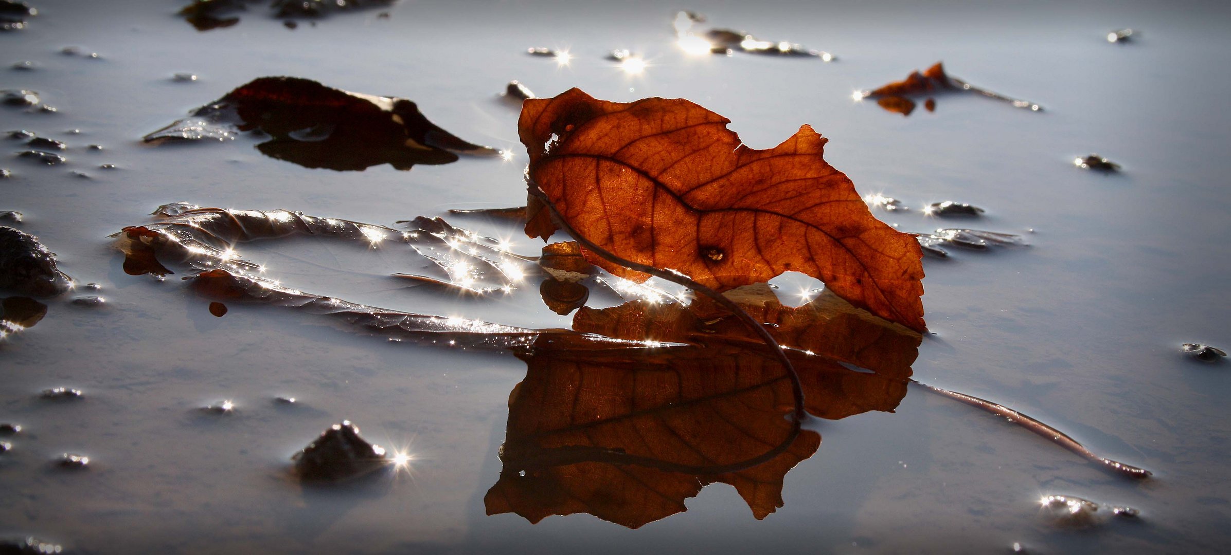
the brown autumn leaf located at [710, 200] ↔ the small stone located at [339, 456] distance (m) ... 0.10
